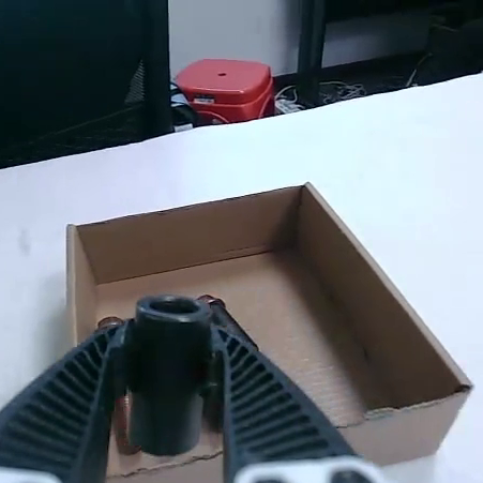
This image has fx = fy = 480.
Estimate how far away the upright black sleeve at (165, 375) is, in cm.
12.9
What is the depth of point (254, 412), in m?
0.096
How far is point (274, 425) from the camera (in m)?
0.091
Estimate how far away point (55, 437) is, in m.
0.089
